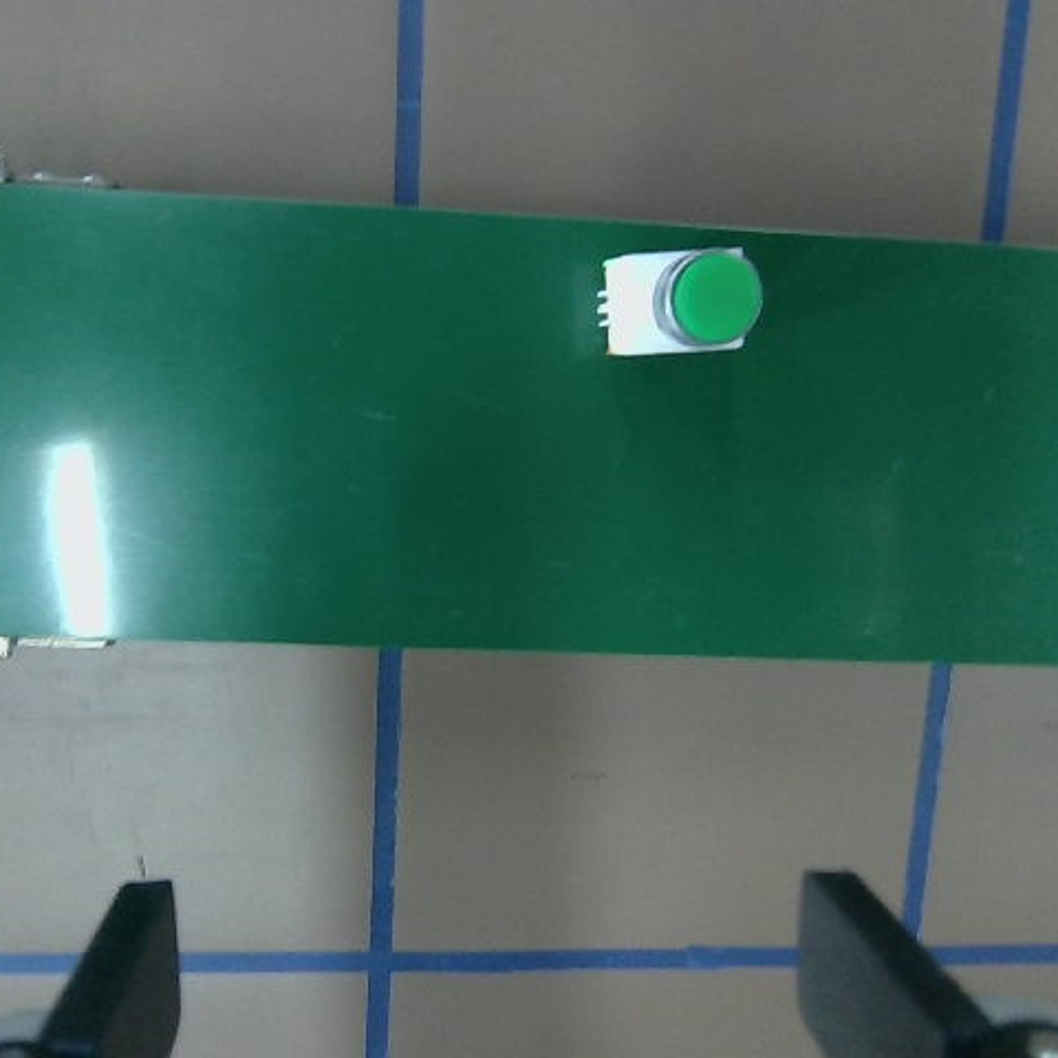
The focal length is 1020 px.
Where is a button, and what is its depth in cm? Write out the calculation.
Position in the image: (679, 305)
Opposite edges: (716, 250), (716, 344)
Size in the image = 344 - 250 = 94 px
Physical size: about 2.9 cm
Depth = focal length * physical size / size in the image = 1020 * 2.9 / 94 = 31.5 cm
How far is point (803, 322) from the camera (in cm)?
35.8
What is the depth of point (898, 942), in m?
0.12
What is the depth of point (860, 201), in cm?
41.9
